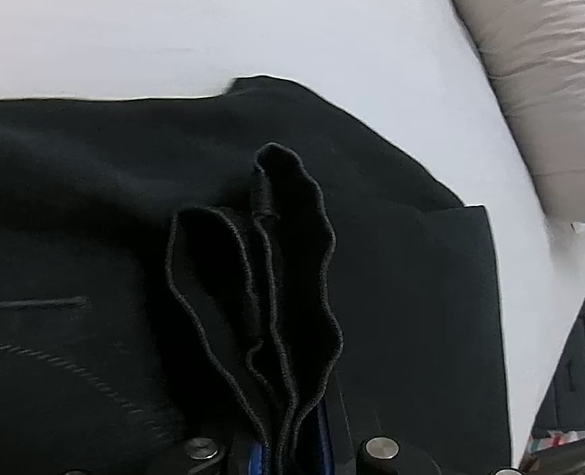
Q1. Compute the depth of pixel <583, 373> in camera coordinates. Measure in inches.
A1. About 55.6 in.

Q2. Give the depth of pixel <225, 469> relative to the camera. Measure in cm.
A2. Looks like 6.9 cm.

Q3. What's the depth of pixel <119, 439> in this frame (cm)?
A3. I'd estimate 8.9 cm.

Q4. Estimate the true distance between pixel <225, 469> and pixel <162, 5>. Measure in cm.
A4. About 18.5 cm.

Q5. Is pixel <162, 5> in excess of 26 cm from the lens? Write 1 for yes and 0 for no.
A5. 0

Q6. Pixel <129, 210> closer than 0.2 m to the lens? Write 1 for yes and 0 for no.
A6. 1

